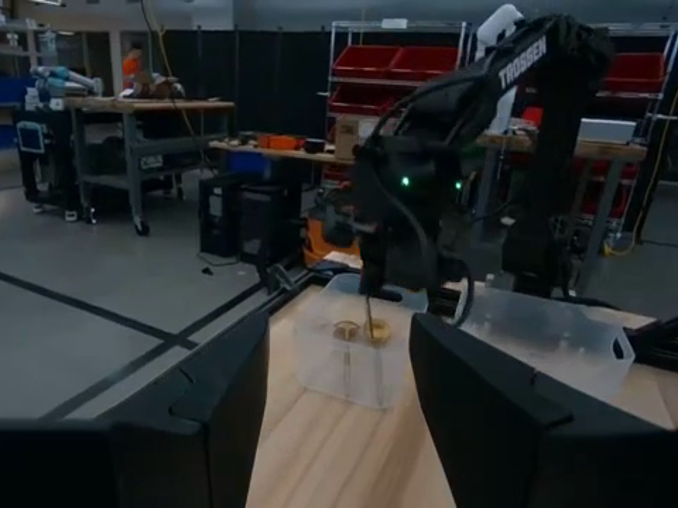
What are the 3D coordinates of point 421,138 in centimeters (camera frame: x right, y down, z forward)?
(8.0, -11.3, 45.5)

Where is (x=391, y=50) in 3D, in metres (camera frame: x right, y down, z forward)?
(0.404, -1.582, 3.584)

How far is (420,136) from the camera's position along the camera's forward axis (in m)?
0.464

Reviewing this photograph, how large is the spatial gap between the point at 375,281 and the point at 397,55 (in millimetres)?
3400

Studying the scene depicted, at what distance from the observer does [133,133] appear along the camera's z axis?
10.965 feet

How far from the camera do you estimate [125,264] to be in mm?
2941

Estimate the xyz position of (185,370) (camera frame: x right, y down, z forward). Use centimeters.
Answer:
(-2.5, 1.9, 7.2)

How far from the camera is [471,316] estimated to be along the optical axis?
2.388 feet

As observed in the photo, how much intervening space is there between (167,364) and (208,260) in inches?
49.52

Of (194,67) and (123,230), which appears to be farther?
(194,67)

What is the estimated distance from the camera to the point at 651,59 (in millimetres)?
3230

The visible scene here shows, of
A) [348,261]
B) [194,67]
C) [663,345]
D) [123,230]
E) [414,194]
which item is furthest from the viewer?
[194,67]

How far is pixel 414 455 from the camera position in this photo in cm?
46.2

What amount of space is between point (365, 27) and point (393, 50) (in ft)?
2.020

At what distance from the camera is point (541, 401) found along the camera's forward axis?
6.6 cm

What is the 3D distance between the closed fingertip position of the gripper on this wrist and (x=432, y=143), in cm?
37.1

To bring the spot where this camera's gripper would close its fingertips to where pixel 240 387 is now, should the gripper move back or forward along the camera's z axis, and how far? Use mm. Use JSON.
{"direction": "back", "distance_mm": 37}

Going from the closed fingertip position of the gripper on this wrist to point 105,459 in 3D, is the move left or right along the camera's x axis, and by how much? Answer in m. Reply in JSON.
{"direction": "left", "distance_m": 0.020}

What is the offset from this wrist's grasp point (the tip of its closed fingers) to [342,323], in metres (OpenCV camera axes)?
(0.002, 0.085, 0.582)

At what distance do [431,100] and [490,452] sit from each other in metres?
0.439

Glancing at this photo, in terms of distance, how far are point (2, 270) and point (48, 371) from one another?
1.302 meters

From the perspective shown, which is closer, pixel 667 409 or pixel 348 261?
pixel 667 409

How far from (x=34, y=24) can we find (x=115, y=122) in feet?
8.580

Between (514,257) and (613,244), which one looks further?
(613,244)

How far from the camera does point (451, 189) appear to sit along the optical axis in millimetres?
466

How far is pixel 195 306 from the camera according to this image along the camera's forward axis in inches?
97.59

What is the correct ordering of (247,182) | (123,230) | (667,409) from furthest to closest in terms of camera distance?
(123,230) → (247,182) → (667,409)
